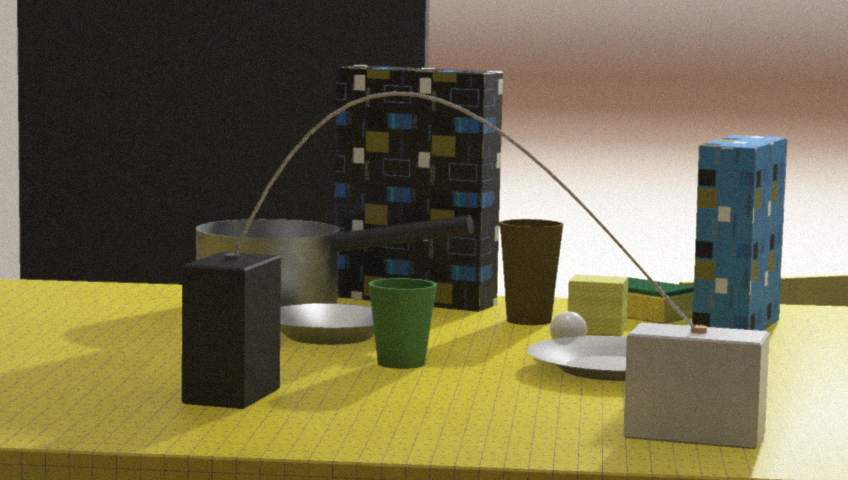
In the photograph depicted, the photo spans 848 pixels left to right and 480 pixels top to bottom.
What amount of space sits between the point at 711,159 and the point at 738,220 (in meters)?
0.073

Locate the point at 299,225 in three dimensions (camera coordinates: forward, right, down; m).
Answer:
(2.388, -0.152, -0.018)

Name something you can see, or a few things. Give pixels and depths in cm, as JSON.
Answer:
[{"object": "ball", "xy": [568, 326], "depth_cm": 209.2}, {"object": "box", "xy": [420, 178], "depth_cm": 233.8}]

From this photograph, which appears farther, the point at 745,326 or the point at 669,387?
the point at 745,326

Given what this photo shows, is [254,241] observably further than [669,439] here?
Yes

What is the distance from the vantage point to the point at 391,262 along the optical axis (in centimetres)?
236.8

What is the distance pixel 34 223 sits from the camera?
410.6 centimetres

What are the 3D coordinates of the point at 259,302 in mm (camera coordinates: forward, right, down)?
(1818, -153, 58)

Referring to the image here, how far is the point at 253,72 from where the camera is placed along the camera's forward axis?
4.021 metres

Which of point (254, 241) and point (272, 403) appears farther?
point (254, 241)

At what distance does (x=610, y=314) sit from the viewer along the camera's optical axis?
85.99 inches

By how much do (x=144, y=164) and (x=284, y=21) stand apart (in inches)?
16.48

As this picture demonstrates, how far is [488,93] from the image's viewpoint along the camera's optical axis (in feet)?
7.548

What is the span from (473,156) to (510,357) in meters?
0.332

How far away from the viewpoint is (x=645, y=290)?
7.480 ft

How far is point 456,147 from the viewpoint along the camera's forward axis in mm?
2312

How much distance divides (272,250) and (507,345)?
302mm

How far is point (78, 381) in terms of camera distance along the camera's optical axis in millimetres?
1904
